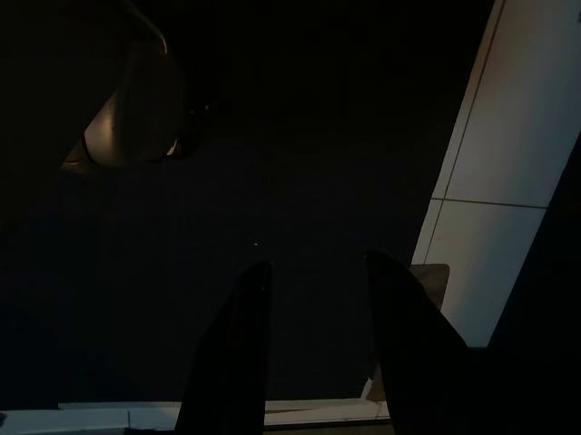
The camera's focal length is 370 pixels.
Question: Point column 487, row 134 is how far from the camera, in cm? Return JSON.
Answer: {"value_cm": 68.5}

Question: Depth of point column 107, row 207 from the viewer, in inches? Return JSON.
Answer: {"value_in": 24.4}

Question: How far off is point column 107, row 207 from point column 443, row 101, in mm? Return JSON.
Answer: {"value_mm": 603}

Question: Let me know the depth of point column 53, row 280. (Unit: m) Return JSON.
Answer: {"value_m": 0.658}

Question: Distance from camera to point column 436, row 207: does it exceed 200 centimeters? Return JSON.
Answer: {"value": false}

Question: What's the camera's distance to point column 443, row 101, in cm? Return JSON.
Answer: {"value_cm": 63.7}

